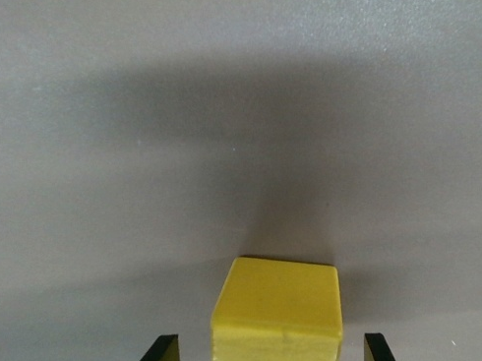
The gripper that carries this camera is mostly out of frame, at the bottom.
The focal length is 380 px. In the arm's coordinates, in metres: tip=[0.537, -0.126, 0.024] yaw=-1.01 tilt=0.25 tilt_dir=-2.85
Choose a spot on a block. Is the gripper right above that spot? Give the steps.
Block: pixel (276, 348)
Where the gripper would land: (271, 346)
Gap right in the picture ≈ 0.004 m
Gap up in the picture ≈ 0.014 m
Picture right, in the arm's axes = (cos(yaw), sin(yaw)) = (cos(-1.01), sin(-1.01)) = (0.532, -0.847)
Picture up, in the arm's axes = (-sin(yaw), cos(yaw)) = (0.847, 0.532)
Move = gap right × picture right + gap up × picture up = 0.004 × (0.532, -0.847) + 0.014 × (0.847, 0.532) = (0.014, 0.004) m
New position = tip + move = (0.537, -0.126) + (0.014, 0.004) = (0.551, -0.122) m
Length of the move = √(0.014² + 0.004²) = 0.015 m
Lined up (within 0.02 m)? 0.015 < 0.02, so yes
